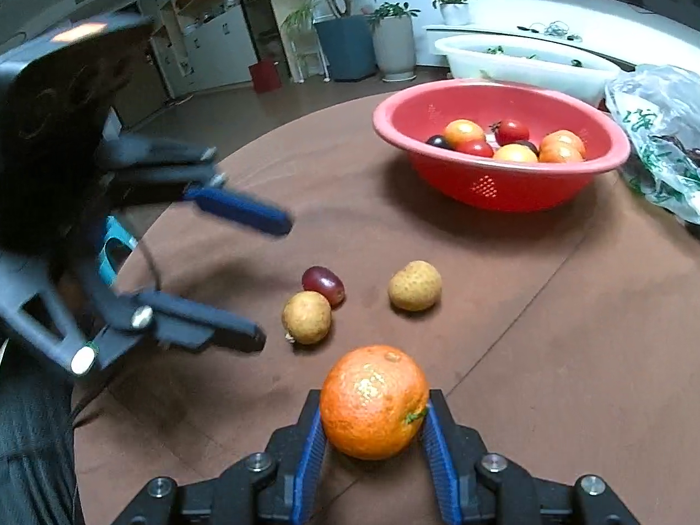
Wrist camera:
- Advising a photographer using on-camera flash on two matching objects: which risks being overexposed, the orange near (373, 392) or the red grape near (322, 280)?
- the orange
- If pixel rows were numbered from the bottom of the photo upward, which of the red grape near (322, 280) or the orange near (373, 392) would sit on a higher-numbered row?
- the red grape
